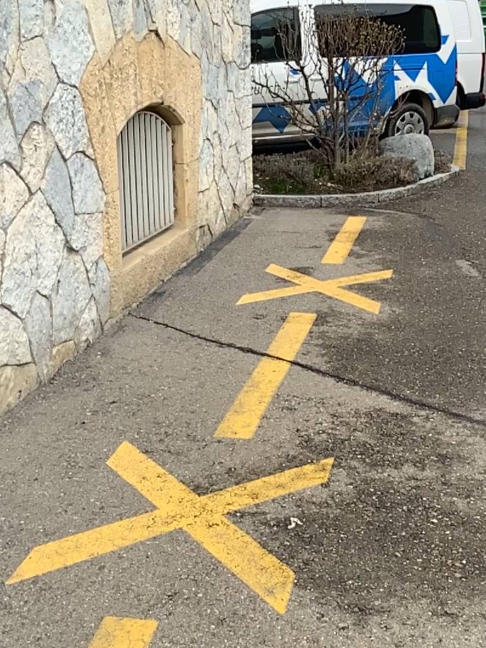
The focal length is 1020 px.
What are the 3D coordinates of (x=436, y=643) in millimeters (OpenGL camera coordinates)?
(491, -813, -2561)

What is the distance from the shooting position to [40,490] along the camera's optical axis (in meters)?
3.41

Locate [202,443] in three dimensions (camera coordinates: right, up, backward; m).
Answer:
(-0.15, -0.45, -3.81)

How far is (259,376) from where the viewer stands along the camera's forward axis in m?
4.44

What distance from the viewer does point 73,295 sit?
4.80m

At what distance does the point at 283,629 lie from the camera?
2632 millimetres

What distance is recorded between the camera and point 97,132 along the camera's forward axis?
491 cm

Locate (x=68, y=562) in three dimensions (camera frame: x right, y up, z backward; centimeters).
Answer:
(-50, -69, -294)

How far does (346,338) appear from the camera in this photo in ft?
16.3

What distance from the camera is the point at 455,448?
375 centimetres

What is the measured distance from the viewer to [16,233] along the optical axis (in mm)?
4106

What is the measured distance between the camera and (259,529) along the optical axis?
10.3 ft
